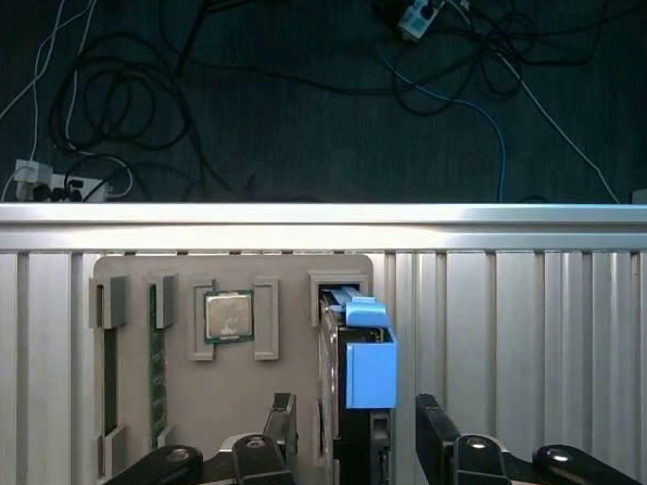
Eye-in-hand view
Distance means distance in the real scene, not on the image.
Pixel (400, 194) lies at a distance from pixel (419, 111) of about 23.9 cm.
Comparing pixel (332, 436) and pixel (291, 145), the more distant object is pixel (291, 145).
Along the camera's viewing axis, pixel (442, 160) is 118.1 cm out.
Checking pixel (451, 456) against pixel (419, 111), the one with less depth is pixel (451, 456).
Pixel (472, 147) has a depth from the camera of 118.3 cm.
